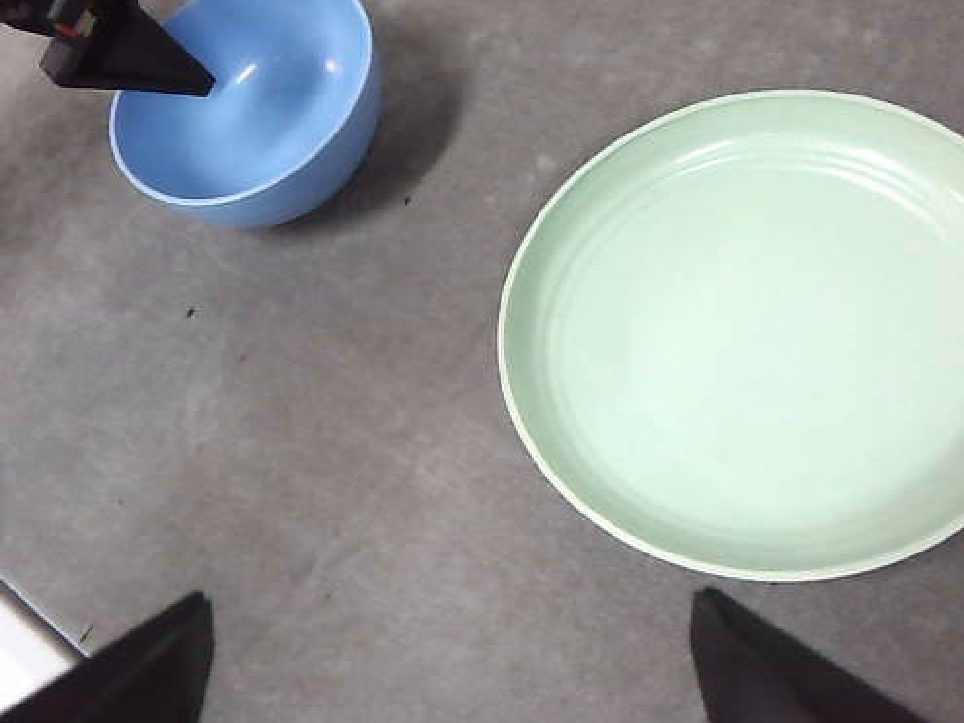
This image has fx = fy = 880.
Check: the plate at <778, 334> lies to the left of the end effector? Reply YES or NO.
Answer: NO
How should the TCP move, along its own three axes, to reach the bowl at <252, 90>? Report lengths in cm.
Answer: left by 10.6 cm, then up by 6.0 cm, then forward by 39.3 cm
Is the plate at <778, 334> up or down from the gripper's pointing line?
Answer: down
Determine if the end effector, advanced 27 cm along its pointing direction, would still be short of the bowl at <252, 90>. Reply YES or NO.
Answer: YES
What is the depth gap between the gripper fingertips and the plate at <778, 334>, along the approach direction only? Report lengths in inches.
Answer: 8.9 in
